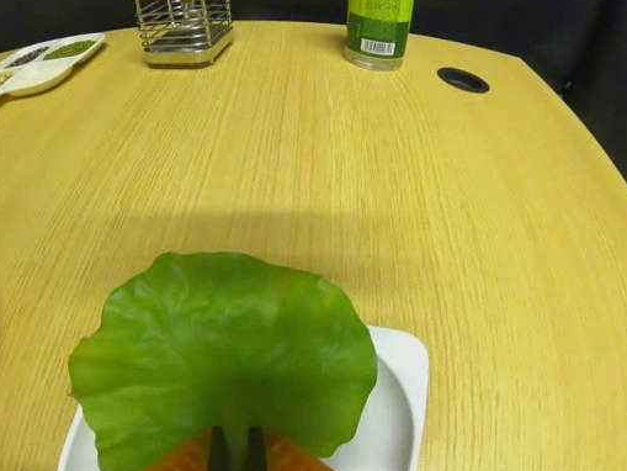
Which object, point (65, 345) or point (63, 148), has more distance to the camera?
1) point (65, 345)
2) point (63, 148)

2

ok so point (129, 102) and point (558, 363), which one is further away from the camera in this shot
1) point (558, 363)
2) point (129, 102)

2

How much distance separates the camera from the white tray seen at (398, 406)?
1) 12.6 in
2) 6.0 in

2

